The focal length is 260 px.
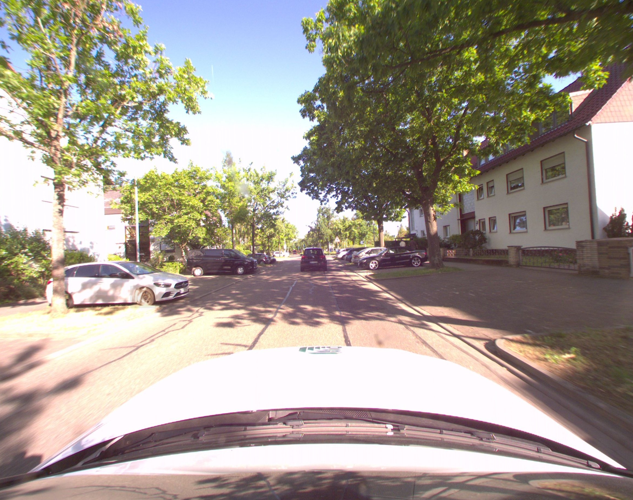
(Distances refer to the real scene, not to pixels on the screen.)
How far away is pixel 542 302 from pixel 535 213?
1427 centimetres

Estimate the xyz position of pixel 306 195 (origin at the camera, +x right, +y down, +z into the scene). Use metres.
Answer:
(-0.88, -4.56, 22.32)

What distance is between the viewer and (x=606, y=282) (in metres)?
7.25

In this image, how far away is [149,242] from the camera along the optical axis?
93.1 feet

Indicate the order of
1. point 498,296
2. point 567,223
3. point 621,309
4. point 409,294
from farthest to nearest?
point 567,223, point 409,294, point 498,296, point 621,309

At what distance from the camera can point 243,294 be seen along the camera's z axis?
9994 mm

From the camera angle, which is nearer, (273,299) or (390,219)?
(273,299)

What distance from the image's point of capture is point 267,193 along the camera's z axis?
85.7 feet

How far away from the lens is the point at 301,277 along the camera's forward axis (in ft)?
46.9

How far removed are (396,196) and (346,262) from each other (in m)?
12.4

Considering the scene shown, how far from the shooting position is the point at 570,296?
20.5ft

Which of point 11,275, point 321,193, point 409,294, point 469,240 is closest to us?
point 409,294

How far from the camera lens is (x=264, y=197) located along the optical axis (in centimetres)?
2905

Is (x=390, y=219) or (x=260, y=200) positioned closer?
(x=390, y=219)

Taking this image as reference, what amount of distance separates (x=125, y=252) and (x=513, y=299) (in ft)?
110

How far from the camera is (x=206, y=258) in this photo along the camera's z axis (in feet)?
62.7

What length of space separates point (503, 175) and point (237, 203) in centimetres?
2080

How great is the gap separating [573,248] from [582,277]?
153cm

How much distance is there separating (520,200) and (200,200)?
23221 millimetres

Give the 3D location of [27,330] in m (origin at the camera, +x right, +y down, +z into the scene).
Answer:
(-6.61, 1.81, 6.07)

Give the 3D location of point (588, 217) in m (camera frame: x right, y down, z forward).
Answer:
(13.85, -1.65, 13.43)

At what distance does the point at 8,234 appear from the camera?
38.6 ft
